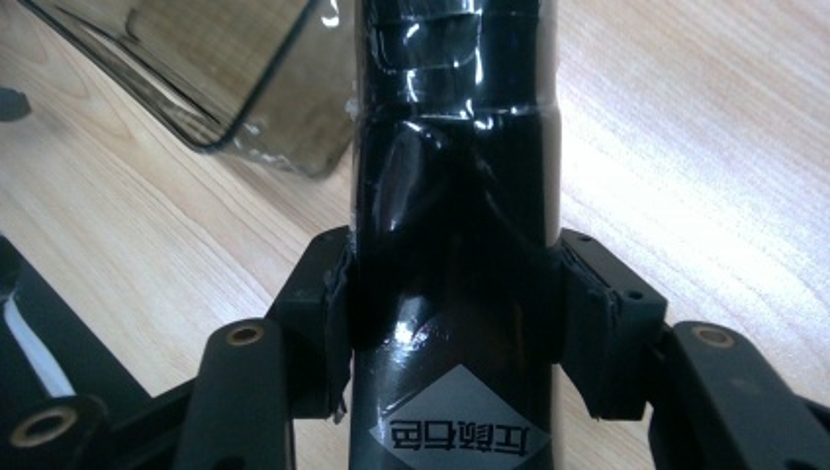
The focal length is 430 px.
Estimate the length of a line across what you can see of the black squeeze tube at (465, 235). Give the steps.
Actual size ≈ 3.9 cm
Endpoints: (353, 235), (556, 235)
Size in the image = 556 − 353 = 203 px
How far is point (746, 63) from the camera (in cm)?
16.2
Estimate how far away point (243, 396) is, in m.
0.055
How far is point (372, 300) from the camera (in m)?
0.080
